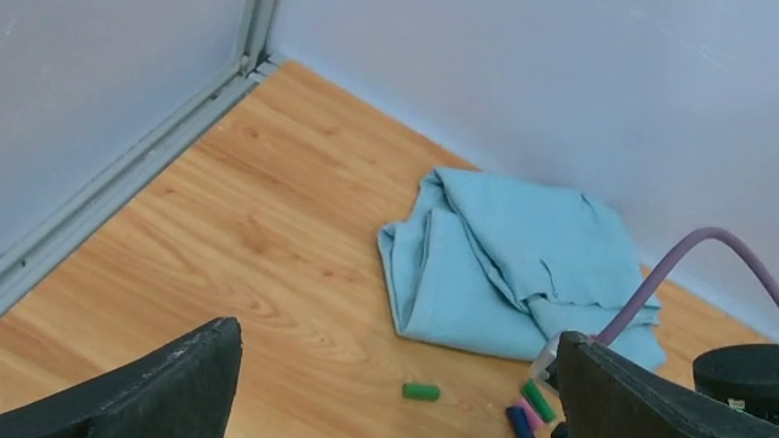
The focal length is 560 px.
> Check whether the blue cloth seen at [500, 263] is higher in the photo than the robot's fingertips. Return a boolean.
true
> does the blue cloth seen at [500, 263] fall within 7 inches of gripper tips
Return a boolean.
false
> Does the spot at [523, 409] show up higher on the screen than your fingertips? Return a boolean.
false
